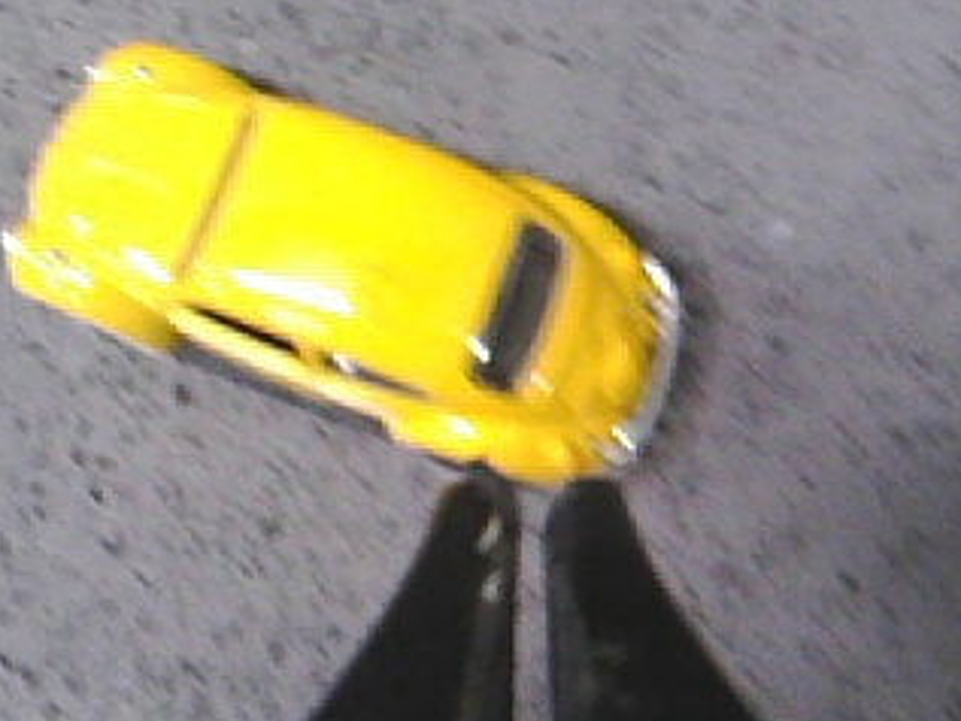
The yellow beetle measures 1.7 inches across.
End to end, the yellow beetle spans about 4.3 inches.
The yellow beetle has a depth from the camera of 8.8 inches.
